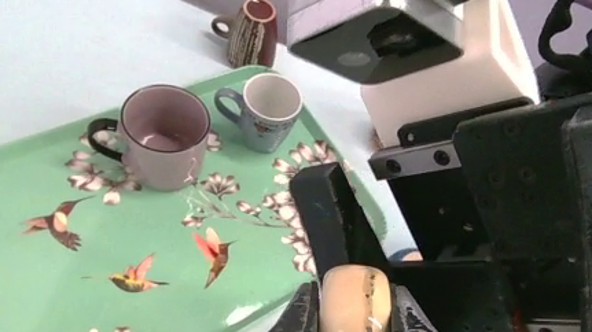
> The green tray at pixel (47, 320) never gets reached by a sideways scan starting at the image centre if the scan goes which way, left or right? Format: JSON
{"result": "right"}
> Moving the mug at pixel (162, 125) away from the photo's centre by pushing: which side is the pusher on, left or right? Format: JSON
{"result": "right"}
